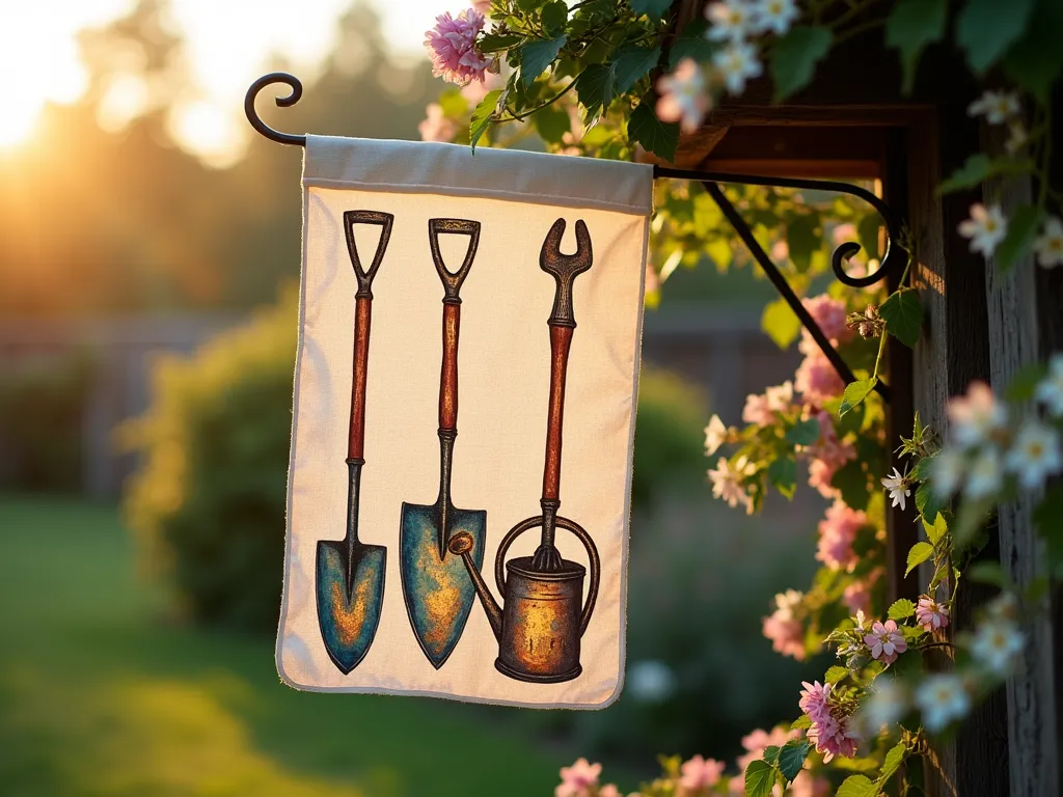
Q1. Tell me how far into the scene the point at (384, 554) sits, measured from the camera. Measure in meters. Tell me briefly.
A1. Depth: 1.20 meters.

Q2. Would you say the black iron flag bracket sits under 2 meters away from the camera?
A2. yes

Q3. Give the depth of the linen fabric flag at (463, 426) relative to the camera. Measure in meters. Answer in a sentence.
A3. That's 1.21 meters.

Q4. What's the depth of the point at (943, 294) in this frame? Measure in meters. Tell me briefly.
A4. Estimated at 1.16 meters.

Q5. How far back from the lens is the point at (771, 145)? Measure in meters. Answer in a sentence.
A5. The depth is 1.35 meters.

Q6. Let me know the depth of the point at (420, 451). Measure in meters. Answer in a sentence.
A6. That's 1.21 meters.

